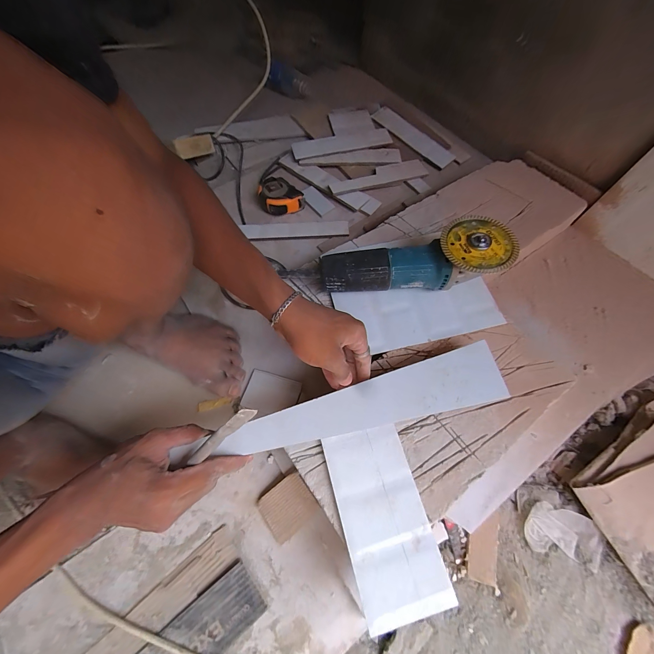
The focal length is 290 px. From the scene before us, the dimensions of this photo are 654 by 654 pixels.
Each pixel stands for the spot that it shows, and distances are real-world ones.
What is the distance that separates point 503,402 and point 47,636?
66.0 centimetres

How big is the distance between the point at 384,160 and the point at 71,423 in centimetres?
81.0

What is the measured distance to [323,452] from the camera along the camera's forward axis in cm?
37.4

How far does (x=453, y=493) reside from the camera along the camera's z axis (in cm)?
35.6

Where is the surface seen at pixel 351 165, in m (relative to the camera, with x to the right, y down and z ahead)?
(0.059, -0.385, 0.690)

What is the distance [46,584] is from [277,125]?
97.7 cm

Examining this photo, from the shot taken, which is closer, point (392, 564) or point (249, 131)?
point (392, 564)

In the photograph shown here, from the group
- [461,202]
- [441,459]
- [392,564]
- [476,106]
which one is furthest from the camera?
[476,106]

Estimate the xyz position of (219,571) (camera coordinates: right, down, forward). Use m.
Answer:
(-0.142, 0.324, 0.383)

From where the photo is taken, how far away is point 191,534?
0.406m

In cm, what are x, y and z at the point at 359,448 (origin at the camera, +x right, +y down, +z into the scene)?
(4.1, 15.5, 36.9)

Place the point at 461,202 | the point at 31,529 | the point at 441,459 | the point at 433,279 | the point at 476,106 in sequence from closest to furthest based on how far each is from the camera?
the point at 31,529, the point at 441,459, the point at 433,279, the point at 461,202, the point at 476,106

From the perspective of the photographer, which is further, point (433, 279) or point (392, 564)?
point (433, 279)

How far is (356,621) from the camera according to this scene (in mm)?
372

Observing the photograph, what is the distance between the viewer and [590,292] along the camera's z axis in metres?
0.557

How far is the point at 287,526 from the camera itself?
1.309ft

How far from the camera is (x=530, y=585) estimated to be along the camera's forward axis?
48.0 cm

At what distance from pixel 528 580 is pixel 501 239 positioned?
55.8 cm

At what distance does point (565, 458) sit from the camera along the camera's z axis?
0.556 meters

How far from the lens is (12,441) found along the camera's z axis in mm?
366

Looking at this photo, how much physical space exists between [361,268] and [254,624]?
0.487m

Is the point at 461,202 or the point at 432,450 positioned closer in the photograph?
the point at 432,450

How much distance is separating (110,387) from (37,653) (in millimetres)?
333
